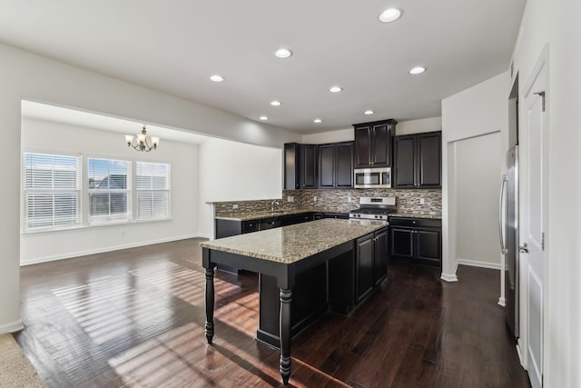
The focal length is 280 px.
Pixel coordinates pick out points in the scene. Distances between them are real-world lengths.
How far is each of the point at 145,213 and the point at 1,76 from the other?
188 inches

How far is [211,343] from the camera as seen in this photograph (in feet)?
8.05

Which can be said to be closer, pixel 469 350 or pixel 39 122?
pixel 469 350

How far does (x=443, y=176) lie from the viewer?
13.5ft

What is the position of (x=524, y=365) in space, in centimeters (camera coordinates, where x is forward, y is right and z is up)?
(210, 179, -131)

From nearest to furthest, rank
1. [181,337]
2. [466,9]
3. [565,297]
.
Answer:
1. [565,297]
2. [466,9]
3. [181,337]

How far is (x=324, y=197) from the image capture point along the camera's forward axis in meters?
6.70

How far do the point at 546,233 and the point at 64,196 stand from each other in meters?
7.34

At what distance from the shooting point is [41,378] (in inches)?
78.7

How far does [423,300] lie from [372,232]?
3.47ft

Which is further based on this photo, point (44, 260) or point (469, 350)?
point (44, 260)

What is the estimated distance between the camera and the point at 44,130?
5.30m

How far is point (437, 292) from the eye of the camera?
3660 mm

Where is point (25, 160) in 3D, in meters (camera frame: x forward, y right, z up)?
(5.15, -4.95, 0.63)

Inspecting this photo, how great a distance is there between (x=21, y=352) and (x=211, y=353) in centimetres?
161

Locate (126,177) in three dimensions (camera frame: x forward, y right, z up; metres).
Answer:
(6.65, -3.96, 0.39)

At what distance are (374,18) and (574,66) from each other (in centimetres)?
144

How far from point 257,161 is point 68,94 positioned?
4.34 meters

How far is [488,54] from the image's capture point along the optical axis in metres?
2.75

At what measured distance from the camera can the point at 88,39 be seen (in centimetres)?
249

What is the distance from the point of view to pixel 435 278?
4.23 meters

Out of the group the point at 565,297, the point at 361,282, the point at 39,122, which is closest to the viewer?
the point at 565,297
